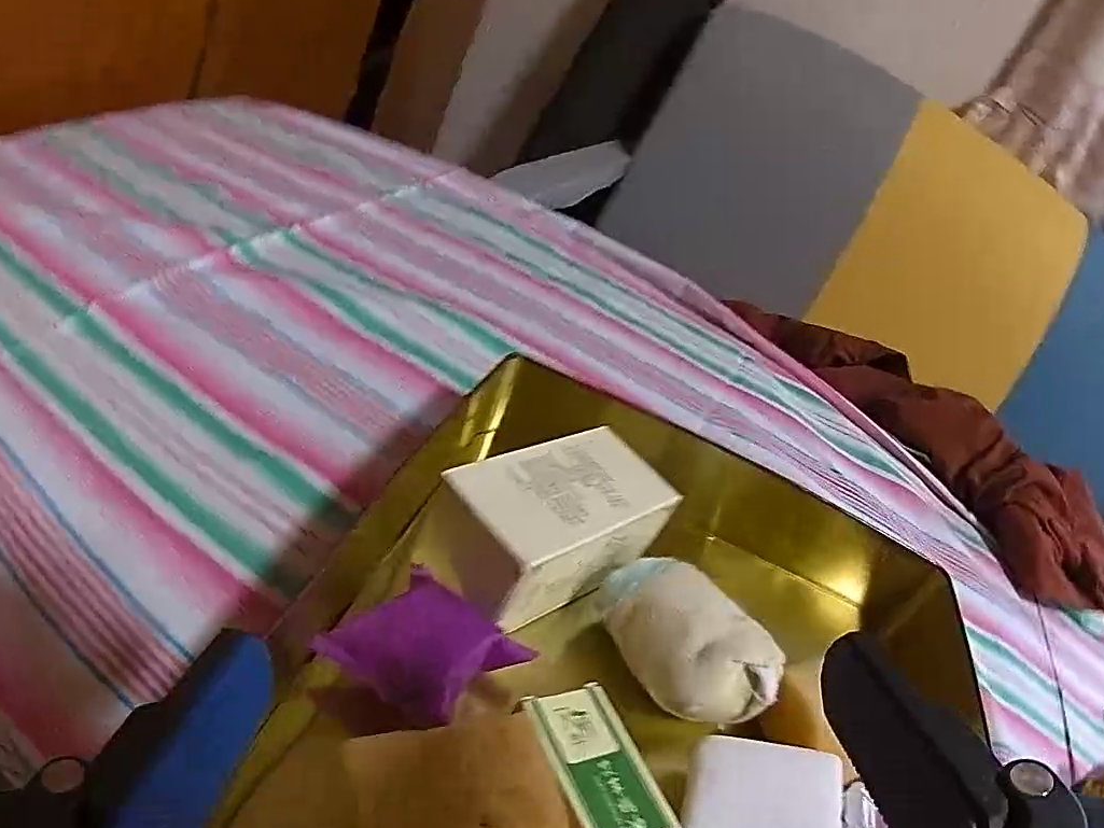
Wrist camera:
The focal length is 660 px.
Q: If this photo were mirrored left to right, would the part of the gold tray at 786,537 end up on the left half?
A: yes
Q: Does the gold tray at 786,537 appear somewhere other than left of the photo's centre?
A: yes
